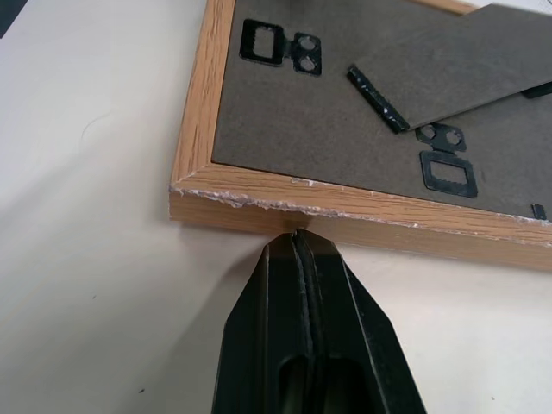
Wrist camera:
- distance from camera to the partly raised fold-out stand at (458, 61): 13.1 cm
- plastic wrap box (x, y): plastic wrap box not found
